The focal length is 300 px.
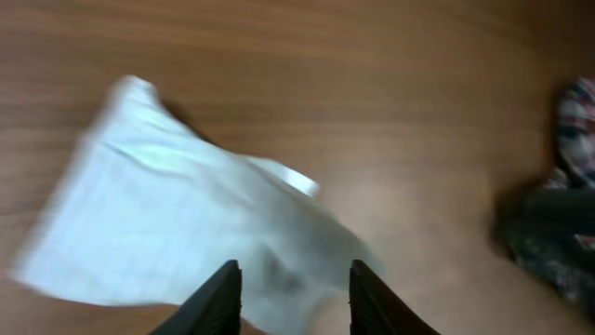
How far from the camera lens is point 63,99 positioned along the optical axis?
0.161 metres

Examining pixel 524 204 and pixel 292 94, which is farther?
pixel 524 204

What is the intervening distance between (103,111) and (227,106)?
0.234 feet

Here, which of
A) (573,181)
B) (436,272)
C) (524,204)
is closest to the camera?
(436,272)

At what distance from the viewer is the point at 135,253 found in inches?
6.44

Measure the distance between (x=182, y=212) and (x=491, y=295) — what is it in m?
0.303

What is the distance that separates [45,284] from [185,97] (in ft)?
0.404

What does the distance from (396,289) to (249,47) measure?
0.220 metres

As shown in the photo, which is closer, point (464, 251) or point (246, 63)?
point (246, 63)

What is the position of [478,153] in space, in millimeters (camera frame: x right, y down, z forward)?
(193, -16, 322)

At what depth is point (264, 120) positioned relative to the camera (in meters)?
0.214

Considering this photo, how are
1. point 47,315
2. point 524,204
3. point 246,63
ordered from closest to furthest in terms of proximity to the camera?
point 47,315, point 246,63, point 524,204

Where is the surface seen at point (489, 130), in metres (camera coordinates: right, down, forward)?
(0.215, -0.042, 0.337)

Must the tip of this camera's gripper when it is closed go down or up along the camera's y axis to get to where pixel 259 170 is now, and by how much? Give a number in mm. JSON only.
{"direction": "up", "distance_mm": 32}

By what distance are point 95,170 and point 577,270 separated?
442 mm

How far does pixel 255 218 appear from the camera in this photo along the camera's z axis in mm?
195

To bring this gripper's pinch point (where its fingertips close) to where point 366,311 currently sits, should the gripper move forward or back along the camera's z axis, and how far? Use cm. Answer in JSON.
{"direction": "back", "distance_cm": 2.2}

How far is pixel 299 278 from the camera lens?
20.5 cm

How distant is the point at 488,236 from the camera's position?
0.309m

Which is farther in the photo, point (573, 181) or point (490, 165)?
point (573, 181)

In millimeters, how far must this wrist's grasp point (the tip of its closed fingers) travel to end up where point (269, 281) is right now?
109

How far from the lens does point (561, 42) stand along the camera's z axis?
0.458m

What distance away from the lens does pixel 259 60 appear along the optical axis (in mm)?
219

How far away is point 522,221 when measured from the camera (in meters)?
0.308

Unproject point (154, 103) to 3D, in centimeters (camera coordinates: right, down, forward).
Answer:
(-8.3, -3.7, 17.3)

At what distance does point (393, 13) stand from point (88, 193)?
11.61 inches

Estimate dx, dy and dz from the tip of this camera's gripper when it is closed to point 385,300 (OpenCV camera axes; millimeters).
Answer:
(21, -4, -27)
